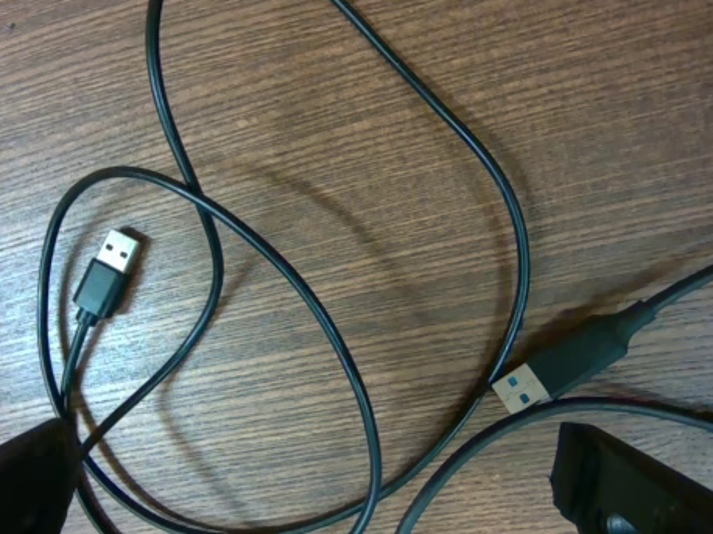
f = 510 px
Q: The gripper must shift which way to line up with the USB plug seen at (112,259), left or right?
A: left
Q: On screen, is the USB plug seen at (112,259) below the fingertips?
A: no
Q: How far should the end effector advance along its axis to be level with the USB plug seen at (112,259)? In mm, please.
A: 91
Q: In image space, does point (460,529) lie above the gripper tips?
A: no
